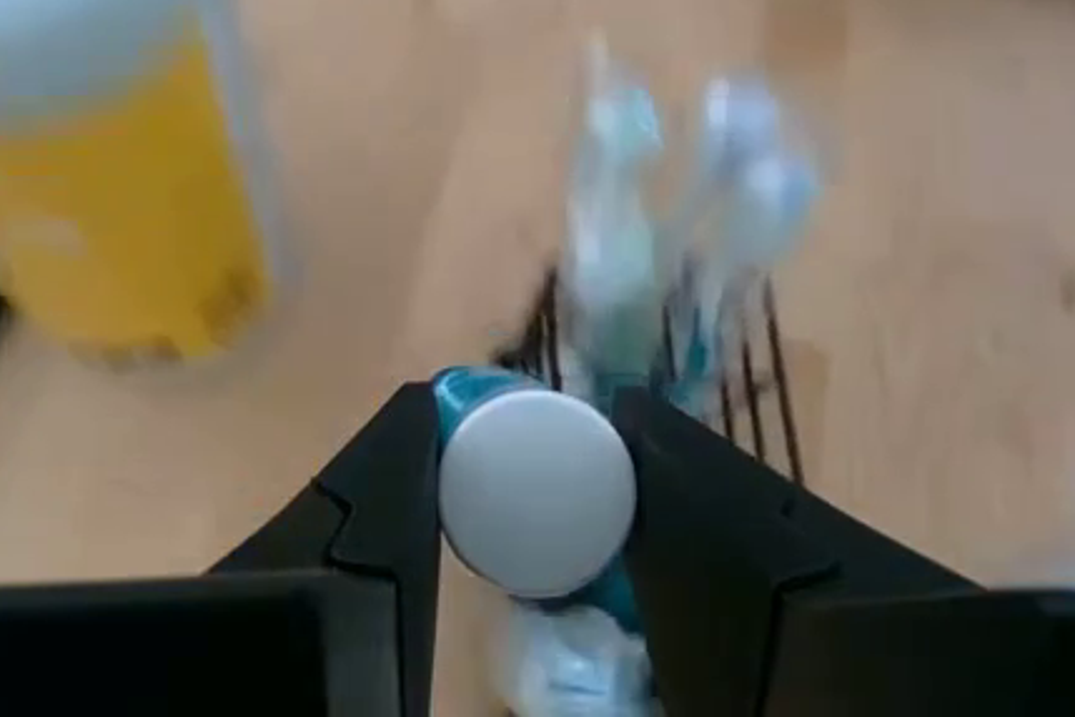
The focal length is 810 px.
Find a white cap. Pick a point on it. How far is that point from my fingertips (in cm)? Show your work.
Where the fingertips would meet: at (530, 415), depth ≈ 11.0 cm
White cap: at (534, 475), depth ≈ 8.6 cm
Ahead = object depth - fingertip depth = 8.6 - 11.0 = -2.4 cm
Right of the fingertips ≈ -0.2 cm
Down from the fingertips ≈ 0.2 cm
Distance = √(ahead² + right² + down²) = √((-2.4)² + (-0.2)² + 0.2²) = 2.4 cm
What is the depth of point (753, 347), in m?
0.355
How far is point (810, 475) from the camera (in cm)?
33.5
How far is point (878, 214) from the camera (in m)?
0.389
